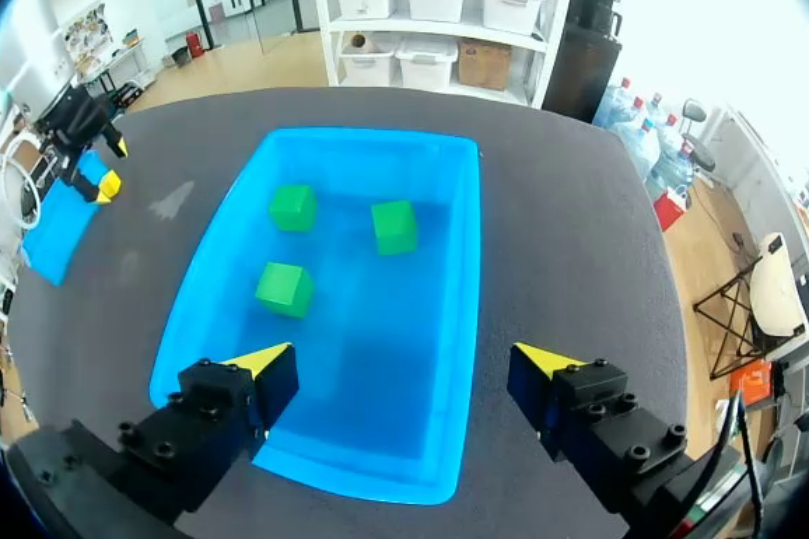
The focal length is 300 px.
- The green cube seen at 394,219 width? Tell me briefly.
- Roughly 3.0 cm.
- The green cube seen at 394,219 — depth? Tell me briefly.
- 21.4 cm.
